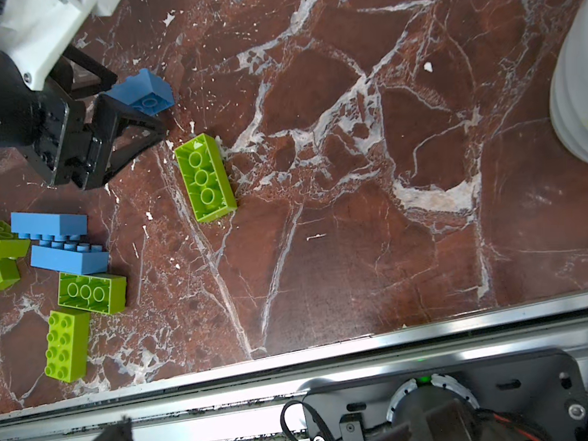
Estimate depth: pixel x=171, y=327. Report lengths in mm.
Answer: Roughly 337 mm from the viewpoint.
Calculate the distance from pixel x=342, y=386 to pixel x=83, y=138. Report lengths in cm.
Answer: Just about 26.1 cm.
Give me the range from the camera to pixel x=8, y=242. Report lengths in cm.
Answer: Roughly 37.4 cm from the viewpoint.
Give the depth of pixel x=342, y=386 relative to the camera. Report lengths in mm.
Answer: Close to 280 mm.
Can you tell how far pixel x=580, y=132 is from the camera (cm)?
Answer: Pixel x=580, y=132 sits about 19.5 cm away.
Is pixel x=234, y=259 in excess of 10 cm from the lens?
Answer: Yep
